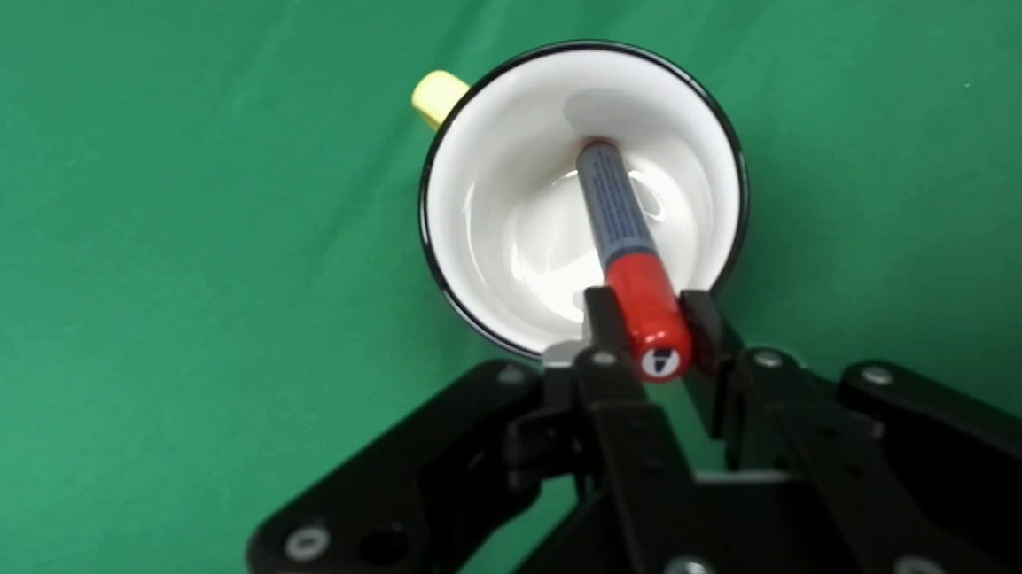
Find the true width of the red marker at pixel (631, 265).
0.015 m
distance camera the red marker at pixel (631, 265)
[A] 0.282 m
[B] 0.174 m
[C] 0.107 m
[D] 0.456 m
[B] 0.174 m
